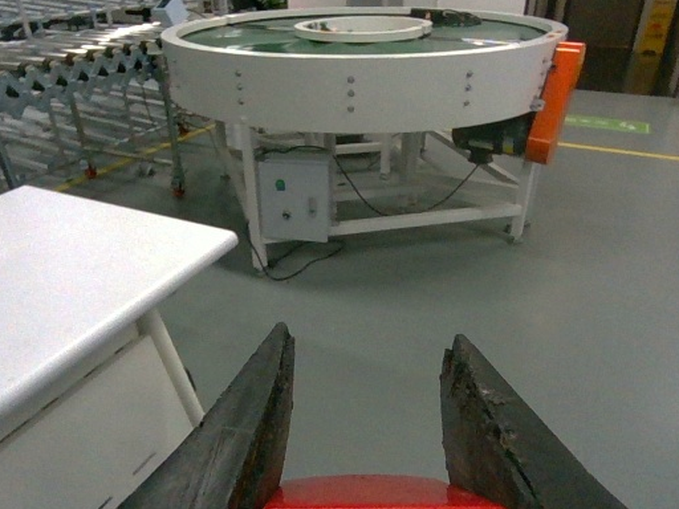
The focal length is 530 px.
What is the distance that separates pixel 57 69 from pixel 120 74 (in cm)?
30.1

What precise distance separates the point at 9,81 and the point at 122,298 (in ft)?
5.295

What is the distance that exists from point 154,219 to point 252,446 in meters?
0.798

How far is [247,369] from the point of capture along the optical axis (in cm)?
8.7

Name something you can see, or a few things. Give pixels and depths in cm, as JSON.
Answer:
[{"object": "white table", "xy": [25, 286], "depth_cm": 65.8}]

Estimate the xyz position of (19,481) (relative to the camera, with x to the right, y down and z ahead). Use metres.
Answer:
(-0.391, 0.278, 0.627)

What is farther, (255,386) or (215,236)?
(215,236)

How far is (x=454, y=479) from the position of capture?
0.284 ft

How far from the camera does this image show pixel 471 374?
0.086 metres

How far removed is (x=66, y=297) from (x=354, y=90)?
3.891 ft

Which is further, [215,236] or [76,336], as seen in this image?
[215,236]

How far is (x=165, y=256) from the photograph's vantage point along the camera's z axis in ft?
2.338

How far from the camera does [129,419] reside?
30.45 inches

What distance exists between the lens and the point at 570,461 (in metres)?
0.068

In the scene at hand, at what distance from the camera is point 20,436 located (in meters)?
0.628

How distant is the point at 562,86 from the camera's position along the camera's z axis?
1891mm

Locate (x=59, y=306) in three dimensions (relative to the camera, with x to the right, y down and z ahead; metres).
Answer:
(-0.334, 0.063, 0.620)

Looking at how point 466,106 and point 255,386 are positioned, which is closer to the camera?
point 255,386
